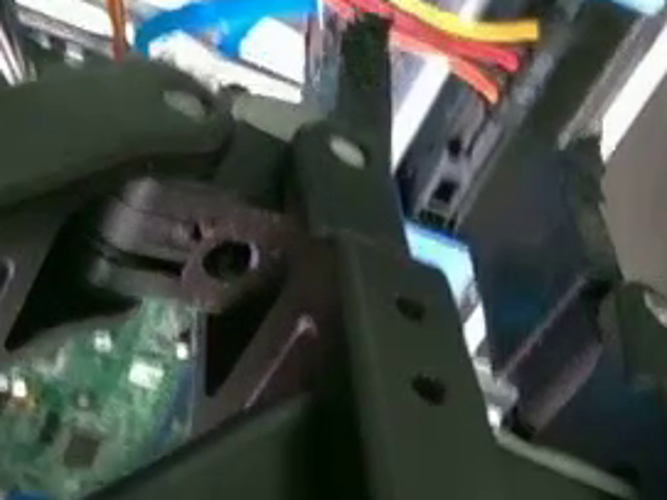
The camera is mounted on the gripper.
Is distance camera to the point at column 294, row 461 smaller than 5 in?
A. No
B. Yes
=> B
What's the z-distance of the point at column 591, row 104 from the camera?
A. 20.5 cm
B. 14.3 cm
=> A
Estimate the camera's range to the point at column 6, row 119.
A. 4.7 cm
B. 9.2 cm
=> B
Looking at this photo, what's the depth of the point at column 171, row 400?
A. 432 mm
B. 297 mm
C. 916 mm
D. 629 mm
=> A
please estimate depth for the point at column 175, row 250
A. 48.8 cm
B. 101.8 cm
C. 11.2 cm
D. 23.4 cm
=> C
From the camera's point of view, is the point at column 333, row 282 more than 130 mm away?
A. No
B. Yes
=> A
